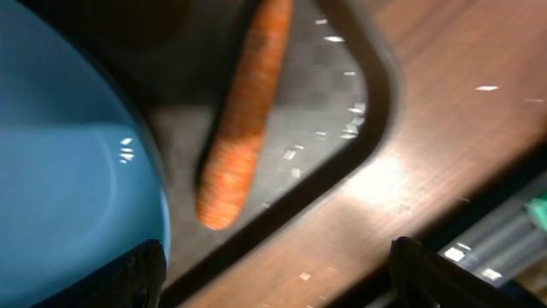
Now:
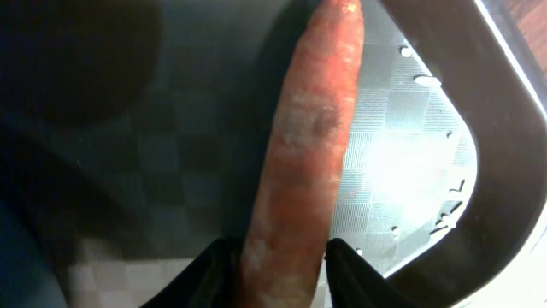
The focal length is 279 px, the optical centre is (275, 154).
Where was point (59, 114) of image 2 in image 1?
[123, 42]
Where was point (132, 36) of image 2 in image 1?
out of view
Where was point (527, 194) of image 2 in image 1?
[388, 105]
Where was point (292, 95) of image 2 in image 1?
[258, 36]
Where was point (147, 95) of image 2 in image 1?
[176, 34]
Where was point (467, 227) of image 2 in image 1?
[363, 132]
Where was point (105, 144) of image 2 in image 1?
[148, 62]
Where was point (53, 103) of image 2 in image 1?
[121, 35]
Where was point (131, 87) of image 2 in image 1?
[168, 29]
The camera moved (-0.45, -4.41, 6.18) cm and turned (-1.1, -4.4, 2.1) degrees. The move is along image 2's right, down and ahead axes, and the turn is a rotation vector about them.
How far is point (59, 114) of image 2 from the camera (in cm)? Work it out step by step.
Match in image 1: (123, 42)
Lens distortion: small
Without the rotation = (123, 42) rotated by (1.1, 4.4, -2.1) degrees = (145, 45)
Disparity in x = 145 - 59 = 86 px
Pixels from centre = 145 - 275 = -130 px
Depth = (focal length * move right - pixels from centre * move ahead) / disparity = (279 * (-0.45) - (-130) * 6.18) / 86 = (-125.55 - (-803.4)) / 86 = 677.85 / 86 = 7.9 cm
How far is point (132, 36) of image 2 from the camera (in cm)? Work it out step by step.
Match in image 1: out of view, so can't triangulate
Depth ~ 7.2 cm
